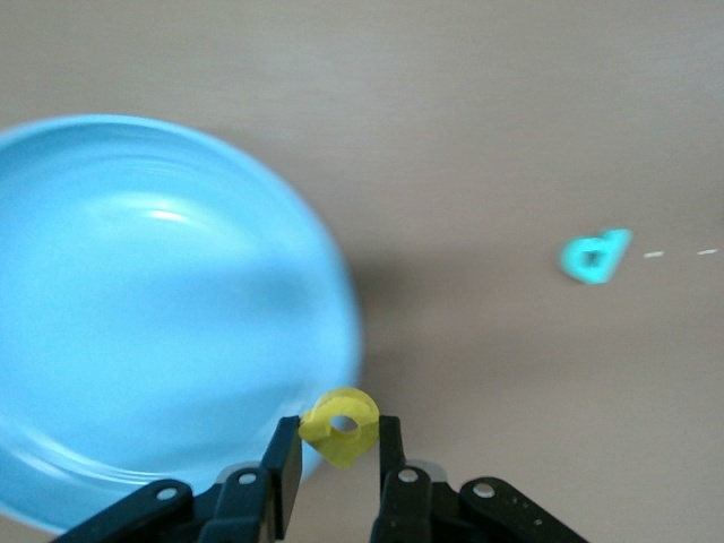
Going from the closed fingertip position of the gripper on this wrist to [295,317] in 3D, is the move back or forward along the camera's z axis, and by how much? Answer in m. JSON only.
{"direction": "forward", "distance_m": 0.049}

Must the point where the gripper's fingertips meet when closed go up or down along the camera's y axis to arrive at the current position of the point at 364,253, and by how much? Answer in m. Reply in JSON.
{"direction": "up", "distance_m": 0.074}

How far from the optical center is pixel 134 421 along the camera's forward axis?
21.7cm

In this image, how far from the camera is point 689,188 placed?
0.24 meters

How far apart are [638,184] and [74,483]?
0.33 m

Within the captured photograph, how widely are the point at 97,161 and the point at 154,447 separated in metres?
0.14

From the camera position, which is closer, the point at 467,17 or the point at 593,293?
the point at 467,17

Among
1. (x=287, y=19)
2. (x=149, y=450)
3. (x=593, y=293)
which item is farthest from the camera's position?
(x=593, y=293)

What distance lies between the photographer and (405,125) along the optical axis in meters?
0.21

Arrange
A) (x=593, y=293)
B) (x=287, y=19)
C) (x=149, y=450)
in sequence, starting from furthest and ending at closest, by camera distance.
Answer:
(x=593, y=293) > (x=149, y=450) > (x=287, y=19)

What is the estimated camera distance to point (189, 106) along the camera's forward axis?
7.87 inches

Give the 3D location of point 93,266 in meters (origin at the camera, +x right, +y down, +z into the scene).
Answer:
(-0.127, -0.005, 0.203)

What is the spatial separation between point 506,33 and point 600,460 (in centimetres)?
24.5

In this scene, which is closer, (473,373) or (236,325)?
(236,325)

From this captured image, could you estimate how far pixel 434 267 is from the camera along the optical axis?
227 millimetres

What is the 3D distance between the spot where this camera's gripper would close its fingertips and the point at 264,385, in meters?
0.07

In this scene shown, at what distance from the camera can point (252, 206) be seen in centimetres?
19.9

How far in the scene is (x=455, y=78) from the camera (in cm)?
21.1

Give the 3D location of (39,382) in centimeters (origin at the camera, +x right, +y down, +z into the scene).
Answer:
(-15.6, 5.1, 20.8)

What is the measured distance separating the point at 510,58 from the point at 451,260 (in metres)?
0.10

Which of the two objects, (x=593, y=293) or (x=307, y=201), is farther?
(x=593, y=293)

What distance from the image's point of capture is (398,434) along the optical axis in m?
0.14

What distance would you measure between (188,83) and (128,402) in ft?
0.51

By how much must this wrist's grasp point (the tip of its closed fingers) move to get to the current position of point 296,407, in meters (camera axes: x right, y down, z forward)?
(-0.024, 0.003, 0.054)

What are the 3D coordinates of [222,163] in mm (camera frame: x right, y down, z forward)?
(-62, -49, 189)

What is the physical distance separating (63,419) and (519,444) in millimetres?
242

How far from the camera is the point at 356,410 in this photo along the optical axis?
14.9 centimetres
